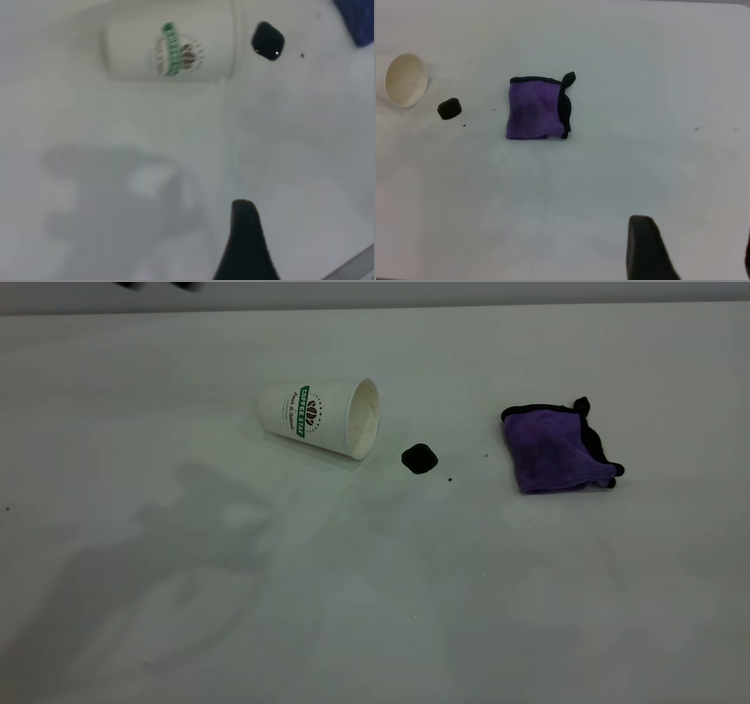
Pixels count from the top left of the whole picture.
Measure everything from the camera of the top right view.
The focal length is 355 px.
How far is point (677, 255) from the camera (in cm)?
46.7
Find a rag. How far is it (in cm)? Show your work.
Position in the image: (537, 110)
Endpoints: (509, 103), (571, 107)
Apparent size = sqrt((571 - 509)^2 + (107 - 103)^2) = 62 px
Physical size: about 10.4 cm
Depth = focal length * physical size / apparent size = 355 * 10.4 / 62 = 59.5 cm
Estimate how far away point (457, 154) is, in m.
0.555
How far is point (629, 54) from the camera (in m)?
0.662
